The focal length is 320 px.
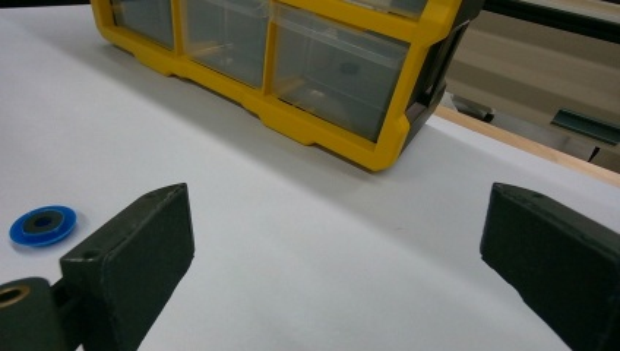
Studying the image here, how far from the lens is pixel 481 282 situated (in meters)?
0.196

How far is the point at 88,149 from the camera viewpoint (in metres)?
0.235

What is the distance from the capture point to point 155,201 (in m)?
0.076

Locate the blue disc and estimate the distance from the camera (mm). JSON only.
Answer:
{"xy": [41, 223], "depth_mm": 175}

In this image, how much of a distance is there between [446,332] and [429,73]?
0.644ft

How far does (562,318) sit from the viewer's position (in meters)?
0.068

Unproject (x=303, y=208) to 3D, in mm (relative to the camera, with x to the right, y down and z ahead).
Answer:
(-4, 23, 223)

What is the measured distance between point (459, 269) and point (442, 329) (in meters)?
0.048

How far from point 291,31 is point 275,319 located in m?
0.214

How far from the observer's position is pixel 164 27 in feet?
1.119

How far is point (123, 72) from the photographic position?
13.57 inches

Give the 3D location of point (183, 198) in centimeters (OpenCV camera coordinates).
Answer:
(-3.3, 0.6, 8.3)

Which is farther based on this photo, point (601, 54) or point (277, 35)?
point (601, 54)

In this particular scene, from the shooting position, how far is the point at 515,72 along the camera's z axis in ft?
3.763

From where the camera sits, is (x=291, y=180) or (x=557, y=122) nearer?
(x=291, y=180)

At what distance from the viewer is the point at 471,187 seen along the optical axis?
27.7cm

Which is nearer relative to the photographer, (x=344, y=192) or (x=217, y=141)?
(x=344, y=192)

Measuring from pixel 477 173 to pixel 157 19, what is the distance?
1.201 feet
